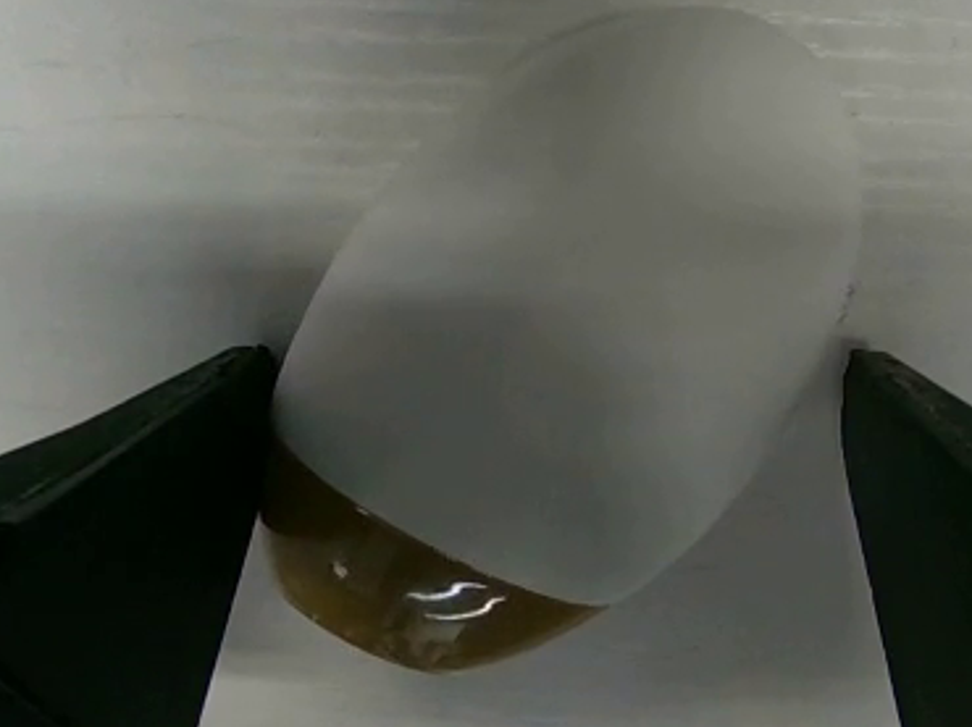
[request] How far do the arm's fingertips sit from the white egg-shaped makeup sponge at column 560, row 345? Round it.
[reply] about 1 centimetre
